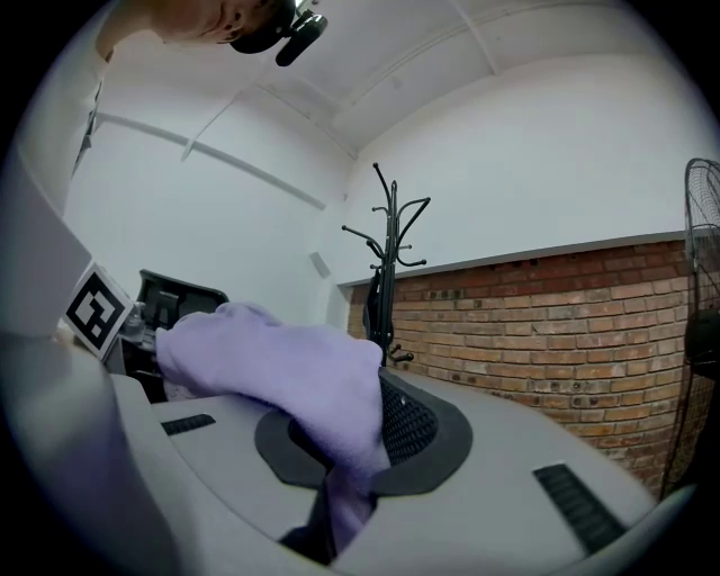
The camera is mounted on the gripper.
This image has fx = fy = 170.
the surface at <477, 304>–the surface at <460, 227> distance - 37 cm
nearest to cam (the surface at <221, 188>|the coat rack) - The coat rack
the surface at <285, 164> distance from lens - 121 cm
